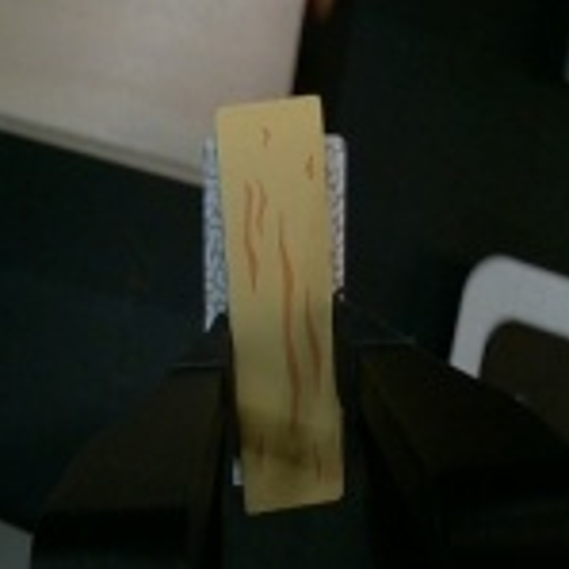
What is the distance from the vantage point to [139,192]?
0.981 ft

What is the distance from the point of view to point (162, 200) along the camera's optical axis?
30.0 cm

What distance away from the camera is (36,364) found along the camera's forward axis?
0.984 ft

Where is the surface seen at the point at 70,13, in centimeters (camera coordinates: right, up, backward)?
(-7.9, 7.5, -21.6)

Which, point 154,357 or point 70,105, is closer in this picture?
point 70,105

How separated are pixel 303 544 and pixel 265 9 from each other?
7.69 inches

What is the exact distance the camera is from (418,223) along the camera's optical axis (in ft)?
0.999

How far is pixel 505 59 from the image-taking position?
30.2 cm

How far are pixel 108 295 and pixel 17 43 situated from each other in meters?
0.111

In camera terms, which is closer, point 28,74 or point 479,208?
point 28,74

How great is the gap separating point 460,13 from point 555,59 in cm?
5.3

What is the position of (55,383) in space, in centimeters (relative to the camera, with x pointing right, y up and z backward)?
(-11.5, -3.7, -30.1)

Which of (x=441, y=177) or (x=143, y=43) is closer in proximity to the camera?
(x=143, y=43)

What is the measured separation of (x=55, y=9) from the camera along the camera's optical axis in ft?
0.707

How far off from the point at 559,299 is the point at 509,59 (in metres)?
0.095

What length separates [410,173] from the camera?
30.3 centimetres

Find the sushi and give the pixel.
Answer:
[280,288]

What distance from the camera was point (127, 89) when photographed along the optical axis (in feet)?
0.716
